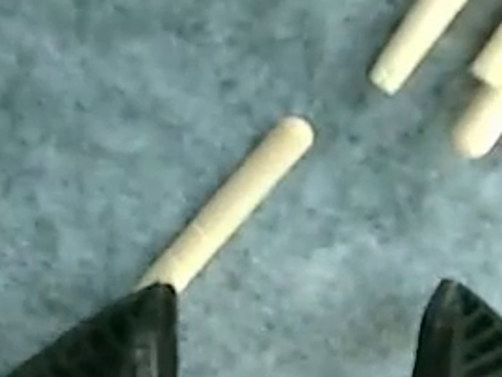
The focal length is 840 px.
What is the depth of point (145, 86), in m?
0.12
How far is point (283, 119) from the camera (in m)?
0.12
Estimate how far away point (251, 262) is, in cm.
12.8
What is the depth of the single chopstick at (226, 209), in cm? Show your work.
True size ≈ 3.3 cm
Endpoints: (162, 283), (305, 121)
Size in pixels = √((305 − 162)² + (283 − 121)²) = 216 px
Depth = focal length × true size ÷ size in pixels = 840 × 3.3 ÷ 216 = 12.8 cm
